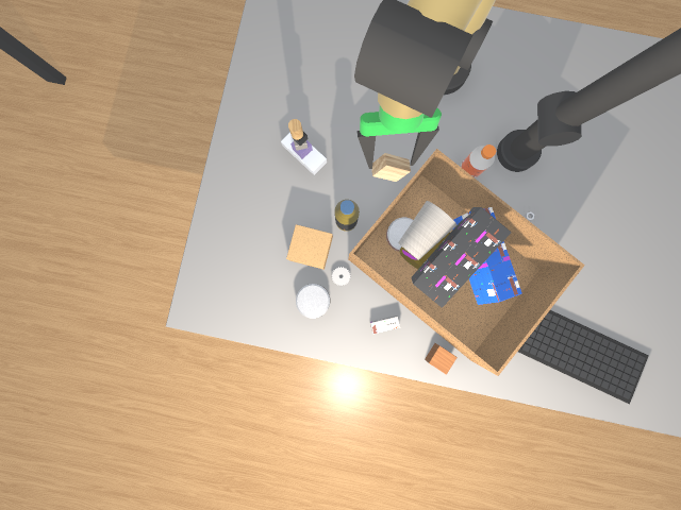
Input: Depth of the block at (441, 358) from the viewer? Roughly is fine.
Output: It's about 91 cm away.
Input: Determine whether the surface at (314, 159) is located at a distance greater than 70 cm from the camera. Yes or no?
Output: Yes
Input: Determine whether the cup at (427, 230) is positioned at a distance of less than 130 cm from the camera. Yes or no?
Output: Yes
Input: What's the distance to the can at (313, 301) from the camera position? Roughly is fine.
Output: Roughly 94 cm.
Input: checking depth order, the surface at (318, 248) or the surface at (85, 456) nearer the camera?
Output: The surface at (318, 248) is the nearer one.
